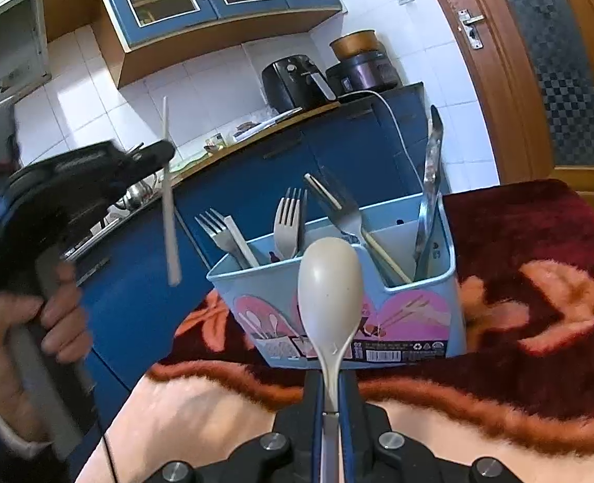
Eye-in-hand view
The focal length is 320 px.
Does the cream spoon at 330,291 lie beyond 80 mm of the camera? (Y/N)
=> Y
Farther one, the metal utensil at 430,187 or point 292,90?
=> Point 292,90
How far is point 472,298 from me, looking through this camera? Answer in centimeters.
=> Around 24.2 cm
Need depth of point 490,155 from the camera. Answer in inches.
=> Around 49.6 in
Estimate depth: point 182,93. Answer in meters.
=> Around 1.238 m
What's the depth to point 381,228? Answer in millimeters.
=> Around 240 mm
